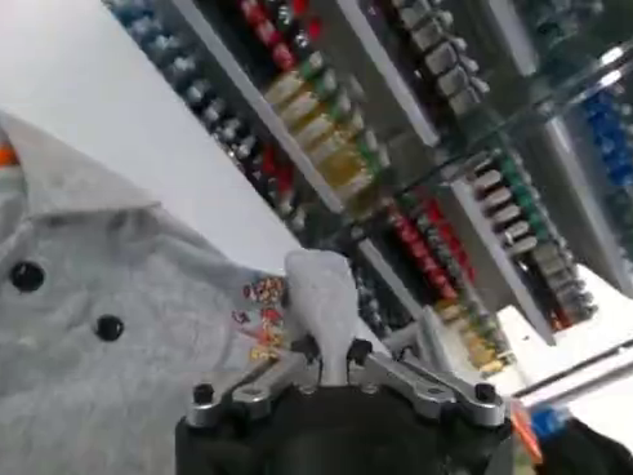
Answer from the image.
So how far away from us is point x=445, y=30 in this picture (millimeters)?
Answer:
1229 millimeters.
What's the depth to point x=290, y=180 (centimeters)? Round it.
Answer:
153 centimeters.
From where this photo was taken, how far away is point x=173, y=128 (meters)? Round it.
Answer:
0.46 meters.
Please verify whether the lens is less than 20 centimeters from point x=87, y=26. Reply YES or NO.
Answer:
NO.
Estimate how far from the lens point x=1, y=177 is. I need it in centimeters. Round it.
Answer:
23 centimeters.
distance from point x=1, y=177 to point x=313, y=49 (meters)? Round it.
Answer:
1.13 meters.
